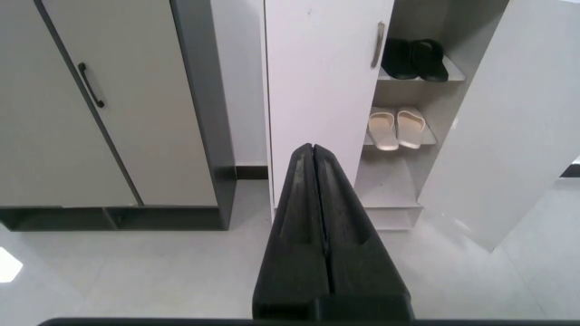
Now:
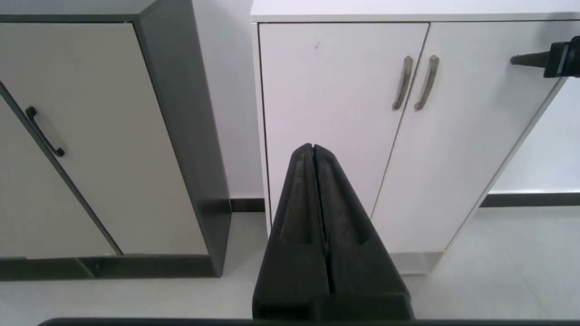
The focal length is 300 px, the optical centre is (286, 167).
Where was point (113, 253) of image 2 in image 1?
[135, 203]
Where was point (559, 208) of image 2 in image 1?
hidden
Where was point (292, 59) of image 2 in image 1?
[289, 23]
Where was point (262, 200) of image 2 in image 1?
[265, 168]
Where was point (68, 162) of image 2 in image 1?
[106, 114]
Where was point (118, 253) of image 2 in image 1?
[139, 203]
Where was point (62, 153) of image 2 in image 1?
[102, 105]
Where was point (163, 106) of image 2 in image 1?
[187, 63]
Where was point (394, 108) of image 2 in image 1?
[372, 66]
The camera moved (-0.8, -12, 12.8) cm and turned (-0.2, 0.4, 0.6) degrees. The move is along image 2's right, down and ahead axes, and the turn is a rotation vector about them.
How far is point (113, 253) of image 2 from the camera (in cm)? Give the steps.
Same point in image 1: (135, 203)
Lens distortion: small
Without the rotation = (135, 203) rotated by (0.2, -0.4, -0.6) degrees = (133, 204)
Shift in y = 204 − 253 = -49 px
Pixels from centre = 204 − 167 = 37 px
Depth = (focal length × move down − pixels from centre × move ahead) / shift = (300 × (-12) − 37 × 12.8) / (-49) = (-3600 − 473.6) / (-49) = -4073.6 / (-49) = 83.1 cm
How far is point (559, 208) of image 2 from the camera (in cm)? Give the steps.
Same point in image 1: hidden, so can't triangulate
Depth by eye ≈ 111.3 cm
